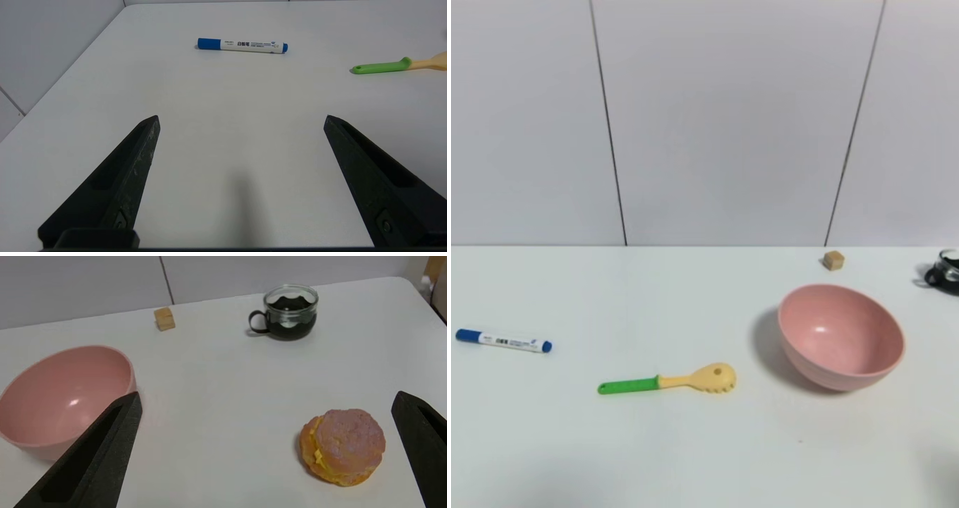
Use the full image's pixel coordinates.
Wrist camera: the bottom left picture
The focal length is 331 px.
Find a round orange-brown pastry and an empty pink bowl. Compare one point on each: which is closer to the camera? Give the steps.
Round orange-brown pastry: at (342, 446), depth ≈ 28.9 cm
Empty pink bowl: at (62, 396), depth ≈ 41.5 cm
Comparison: 28.9 < 41.5
Closer: round orange-brown pastry
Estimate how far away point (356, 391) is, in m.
0.402
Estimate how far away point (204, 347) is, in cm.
49.4
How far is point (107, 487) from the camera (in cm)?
8.9
